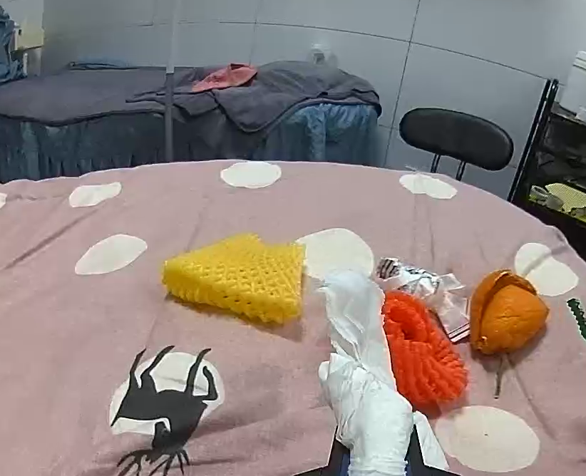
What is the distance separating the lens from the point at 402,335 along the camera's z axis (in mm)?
257

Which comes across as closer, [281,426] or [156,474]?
[156,474]

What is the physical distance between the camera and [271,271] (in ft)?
0.98

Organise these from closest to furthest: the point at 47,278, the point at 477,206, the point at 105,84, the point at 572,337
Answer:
the point at 572,337, the point at 47,278, the point at 477,206, the point at 105,84

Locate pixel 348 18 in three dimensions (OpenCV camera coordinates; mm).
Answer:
(145, -741, 1326)

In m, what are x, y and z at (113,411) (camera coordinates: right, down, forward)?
(-0.103, 0.089, 0.215)

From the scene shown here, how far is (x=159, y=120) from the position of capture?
2.932ft

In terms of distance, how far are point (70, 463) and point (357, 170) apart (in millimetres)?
431

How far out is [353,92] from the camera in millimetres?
1118

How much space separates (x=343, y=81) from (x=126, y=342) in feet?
3.43

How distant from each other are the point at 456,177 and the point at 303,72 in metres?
0.51

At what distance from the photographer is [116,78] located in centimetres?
146.0

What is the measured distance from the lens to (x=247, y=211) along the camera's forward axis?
1.382 ft

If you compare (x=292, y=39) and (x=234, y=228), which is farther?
(x=292, y=39)

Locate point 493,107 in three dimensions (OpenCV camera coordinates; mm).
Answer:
(574, -418, 1181)

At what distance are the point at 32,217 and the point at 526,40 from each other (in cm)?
125.2

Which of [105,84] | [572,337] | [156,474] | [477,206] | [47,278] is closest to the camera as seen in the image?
[156,474]

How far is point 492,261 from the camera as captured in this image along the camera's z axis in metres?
0.36

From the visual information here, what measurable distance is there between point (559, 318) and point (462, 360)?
91mm

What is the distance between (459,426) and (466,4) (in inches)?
49.94

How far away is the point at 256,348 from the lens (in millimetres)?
260

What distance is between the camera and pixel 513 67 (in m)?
1.10

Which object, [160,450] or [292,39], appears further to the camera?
[292,39]
